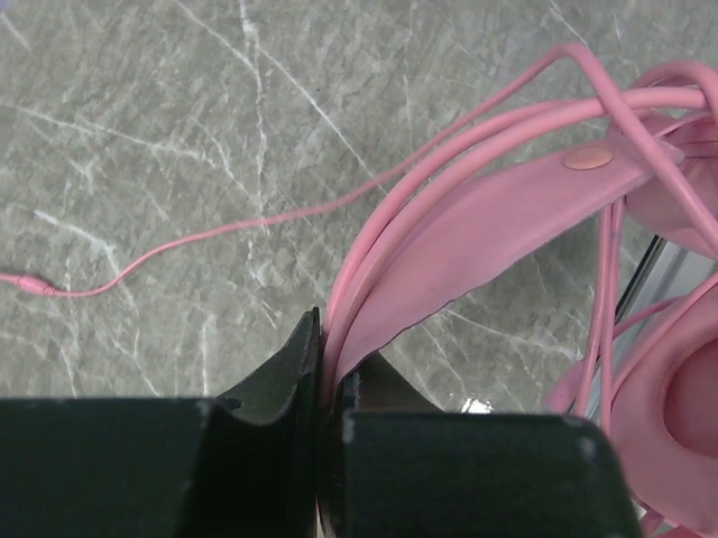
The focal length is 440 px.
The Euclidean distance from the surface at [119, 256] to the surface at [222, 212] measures 0.12 m.
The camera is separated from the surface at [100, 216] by 0.44 m.
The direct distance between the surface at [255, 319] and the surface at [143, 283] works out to 0.12 m.
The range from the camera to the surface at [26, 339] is 0.44 m.
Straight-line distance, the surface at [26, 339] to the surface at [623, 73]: 0.63 m.
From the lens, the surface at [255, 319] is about 0.41 m away.
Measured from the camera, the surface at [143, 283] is 0.43 m away.
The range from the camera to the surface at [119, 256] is 0.44 m.
